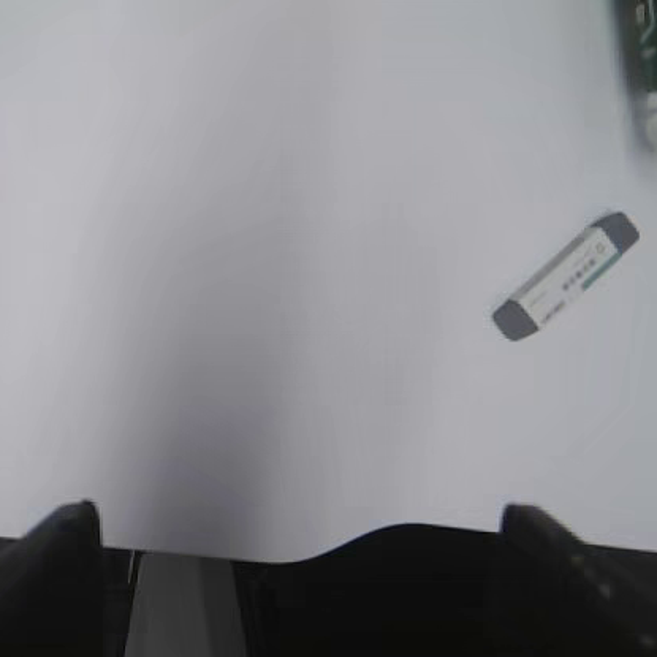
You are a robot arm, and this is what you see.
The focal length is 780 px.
Question: To get the eraser near column 594, row 252 out of the picture by the longest sideways route, do I slide it left or right?
Answer: left

Question: If the eraser near column 594, row 252 were reflected across the gripper in the camera view, which side of the gripper would it end up on, left or right?
Answer: left

